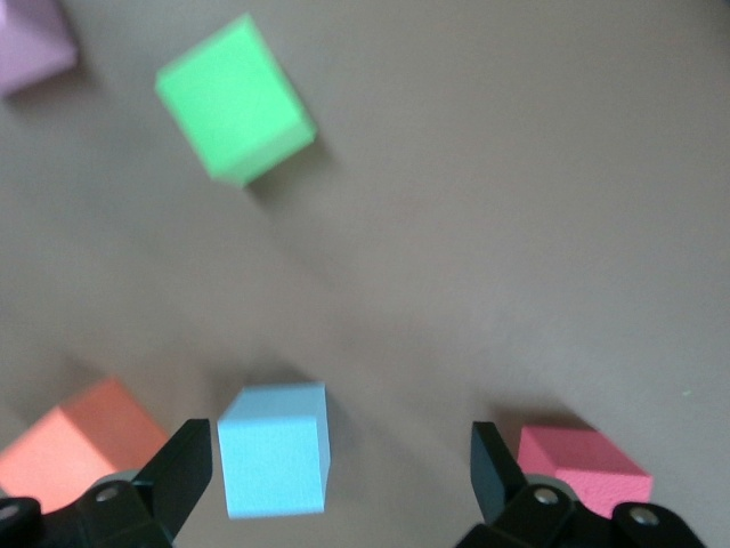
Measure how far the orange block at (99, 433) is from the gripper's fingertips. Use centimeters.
Close to 20.3 cm.
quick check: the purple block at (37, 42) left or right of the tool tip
Pretty sure it's left.
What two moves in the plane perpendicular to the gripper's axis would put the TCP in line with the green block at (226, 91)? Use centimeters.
Go 6.9 cm left and 15.9 cm up.
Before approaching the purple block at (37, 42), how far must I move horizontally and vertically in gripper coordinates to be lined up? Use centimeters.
Go 19.2 cm left and 19.6 cm up.
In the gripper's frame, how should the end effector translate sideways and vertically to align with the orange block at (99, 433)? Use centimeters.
It's 16.2 cm left and 4.7 cm down.
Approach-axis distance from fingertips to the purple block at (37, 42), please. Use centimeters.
12.1 cm ahead.
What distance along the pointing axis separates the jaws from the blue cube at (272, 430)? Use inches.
Estimated 3.9 in.
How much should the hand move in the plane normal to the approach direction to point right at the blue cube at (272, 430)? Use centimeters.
Go 4.8 cm left and 3.8 cm down.
